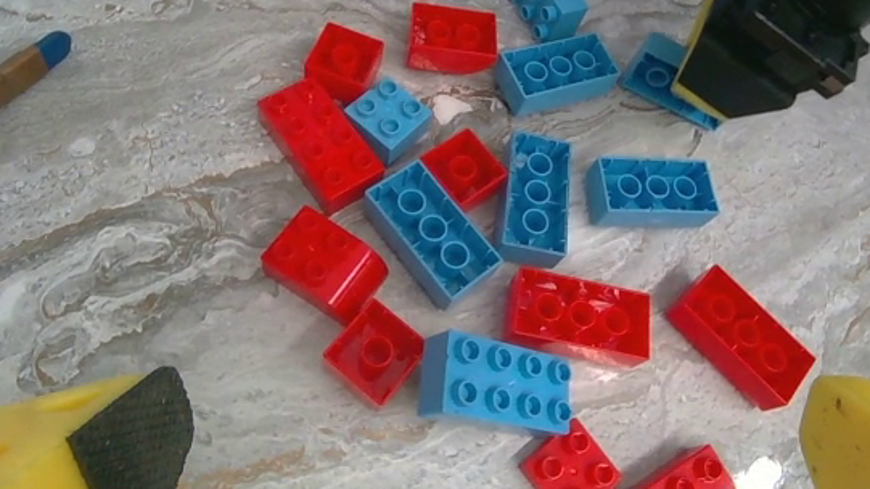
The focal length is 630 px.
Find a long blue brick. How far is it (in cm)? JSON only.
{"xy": [497, 380], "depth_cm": 25.2}
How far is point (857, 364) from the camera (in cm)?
33.0
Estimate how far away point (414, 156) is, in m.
0.329
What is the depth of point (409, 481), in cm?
25.7
